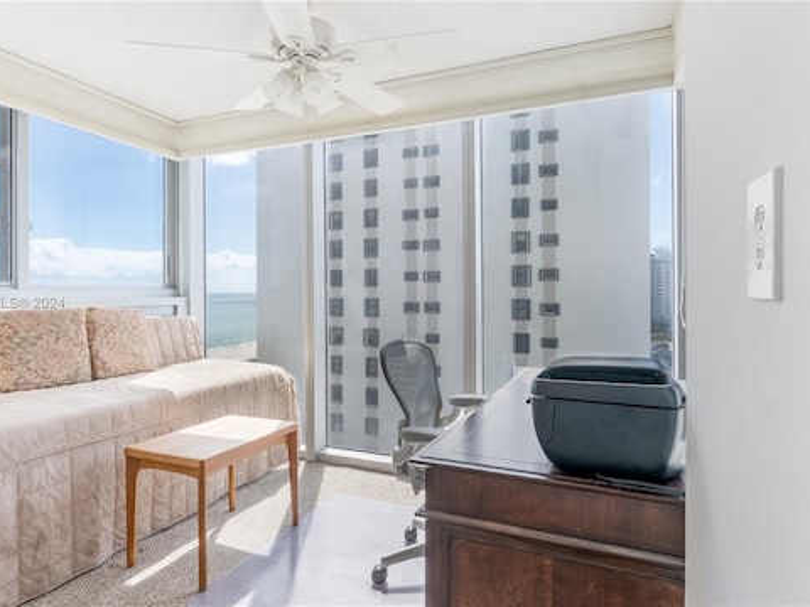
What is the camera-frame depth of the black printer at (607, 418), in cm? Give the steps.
Edge pixels: (531, 417), (685, 417)
Actual size across the line of sight ≈ 30.9 cm
Size in pixels = 685 - 531 = 154 px
Focal length ≈ 510 px
Depth = focal length · actual size / size in pixels = 510 · 30.9 / 154 = 102.3 cm
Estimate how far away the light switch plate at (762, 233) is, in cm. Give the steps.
Edge pixels: (765, 172), (765, 300)
Actual size across the line of sight ≈ 12.4 cm
Size in pixels = 300 - 172 = 128 px
Depth = focal length · actual size / size in pixels = 510 · 12.4 / 128 = 49.4 cm
